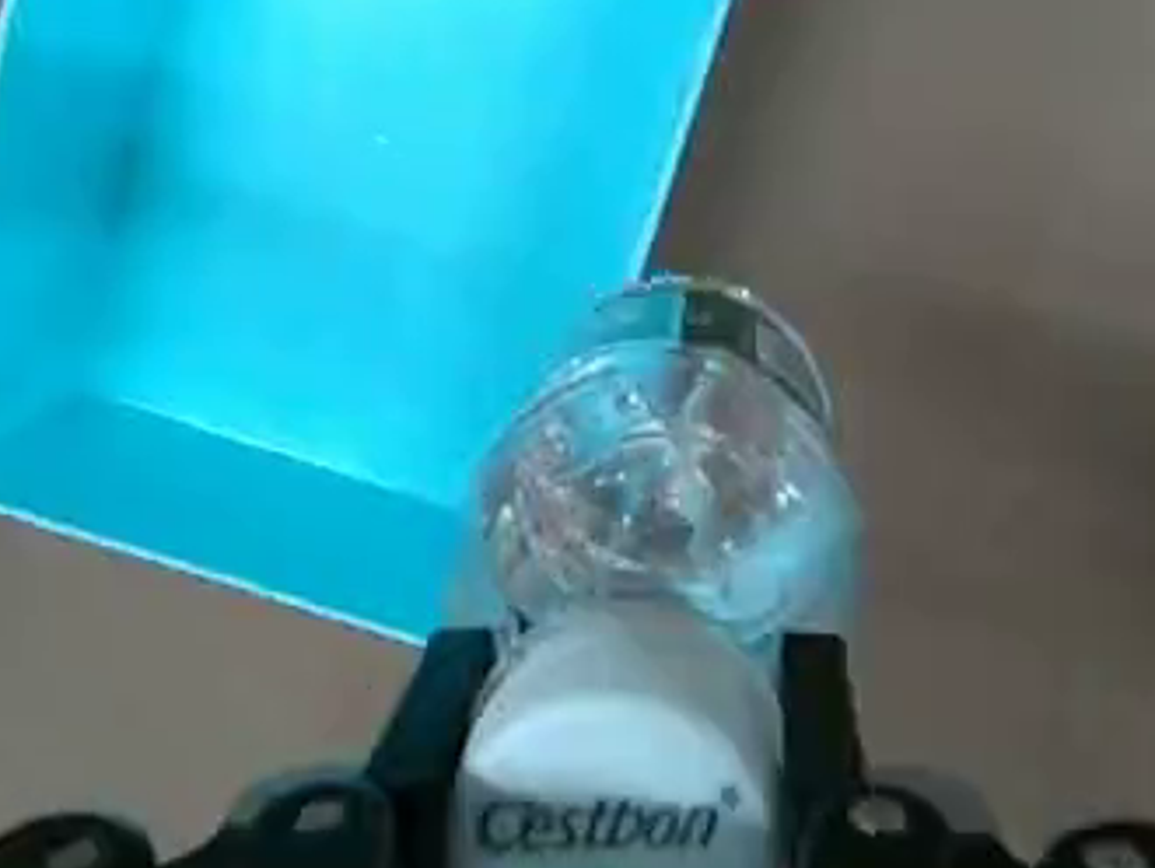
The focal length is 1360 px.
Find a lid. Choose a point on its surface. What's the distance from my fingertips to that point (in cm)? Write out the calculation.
Where the fingertips would meet: pixel (641, 701), depth ≈ 15.6 cm
Lid: pixel (617, 782), depth ≈ 12.2 cm
Ahead = object depth - fingertip depth = 12.2 - 15.6 = -3.4 cm
Right of the fingertips ≈ 0.0 cm
Down from the fingertips ≈ -0.4 cm
Distance = sqrt(ahead^2 + right^2 + down^2) = sqrt((-3.4)^2 + 0.0^2 + (-0.4)^2) = 3.4 cm
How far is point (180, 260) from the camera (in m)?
0.593
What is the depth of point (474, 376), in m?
0.600
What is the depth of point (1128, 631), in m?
0.618
